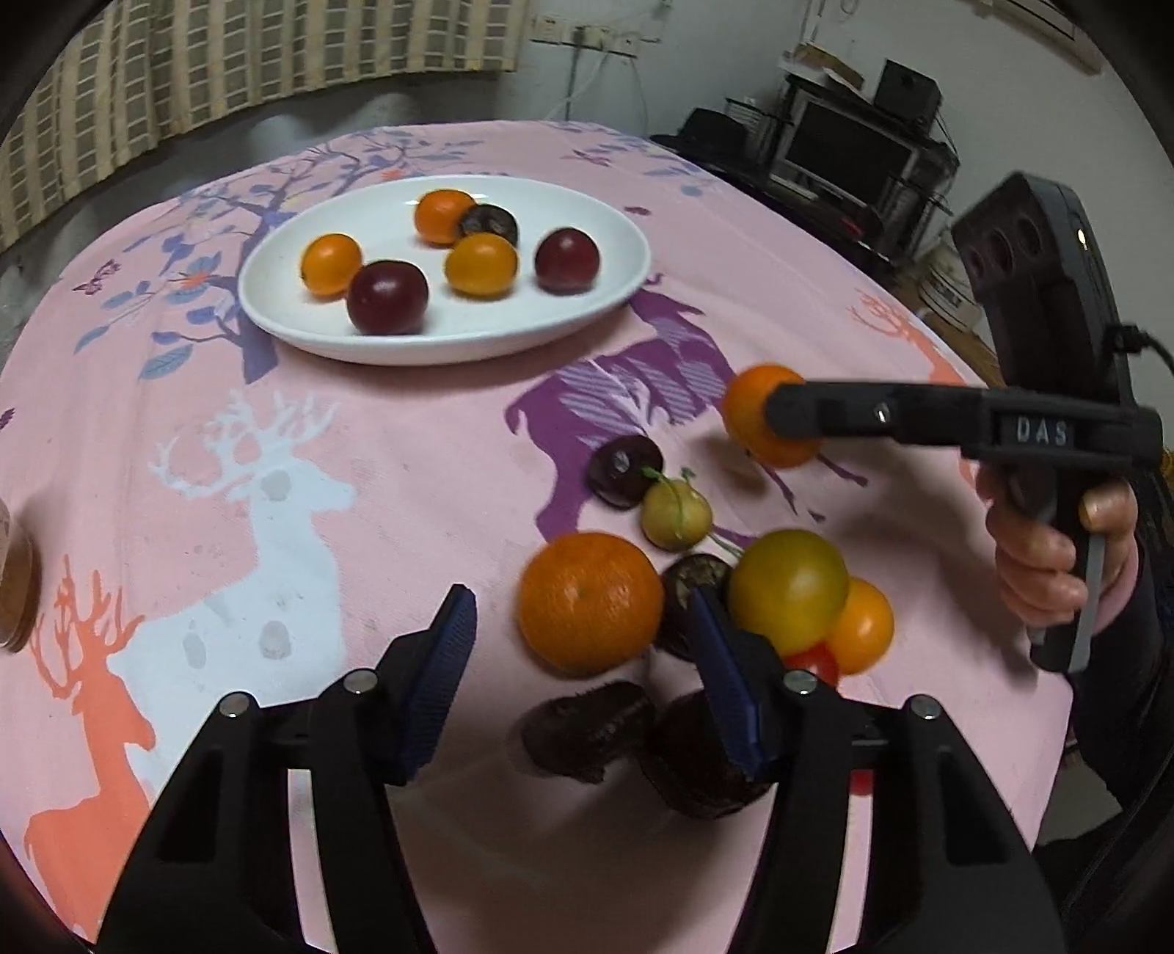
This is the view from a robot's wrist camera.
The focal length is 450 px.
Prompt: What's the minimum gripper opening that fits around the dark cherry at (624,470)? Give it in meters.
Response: about 0.025 m

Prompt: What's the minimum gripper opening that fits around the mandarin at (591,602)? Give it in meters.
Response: about 0.044 m

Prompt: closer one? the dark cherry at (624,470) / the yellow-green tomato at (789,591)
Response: the yellow-green tomato

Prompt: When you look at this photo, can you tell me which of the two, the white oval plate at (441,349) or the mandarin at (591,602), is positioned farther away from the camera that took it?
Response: the white oval plate

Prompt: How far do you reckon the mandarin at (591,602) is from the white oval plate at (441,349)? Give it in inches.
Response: about 4.6 in

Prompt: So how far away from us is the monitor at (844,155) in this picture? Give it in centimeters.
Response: about 95.9 cm

